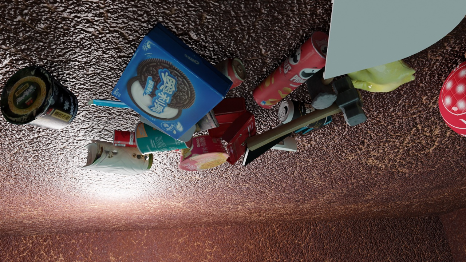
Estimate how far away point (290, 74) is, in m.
0.748
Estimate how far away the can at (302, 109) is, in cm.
96.7
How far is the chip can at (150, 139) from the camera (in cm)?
108.7
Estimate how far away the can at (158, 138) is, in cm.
100.1
